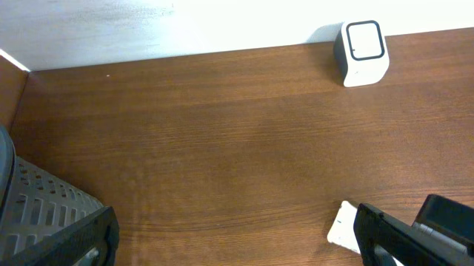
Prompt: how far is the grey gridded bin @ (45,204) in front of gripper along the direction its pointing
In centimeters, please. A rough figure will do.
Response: 14 centimeters

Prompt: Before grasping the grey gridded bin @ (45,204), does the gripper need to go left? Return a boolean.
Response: True

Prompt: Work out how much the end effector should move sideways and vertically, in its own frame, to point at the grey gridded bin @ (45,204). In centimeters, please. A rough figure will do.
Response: 23 centimeters left, 13 centimeters down

